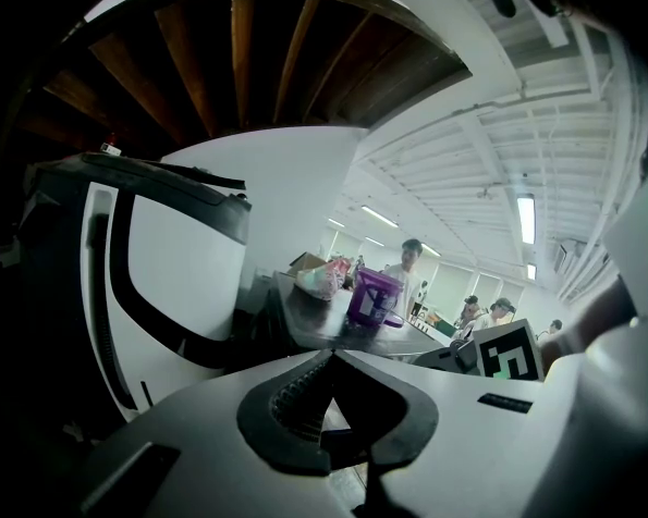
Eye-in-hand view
### Given the point at 339,230 and the point at 394,211, return the one closer to the camera.
point at 394,211

### Given the point at 350,296 and the point at 227,144, return the one closer to the camera.
point at 350,296

### Given the point at 184,272 and the point at 304,239, return the one closer to the camera.
point at 184,272

### What's the camera's distance to the point at 388,198 (meters)?
3.40

### Let me check the distance from the point at 350,296 to the point at 394,211. I need it in meters.
3.83

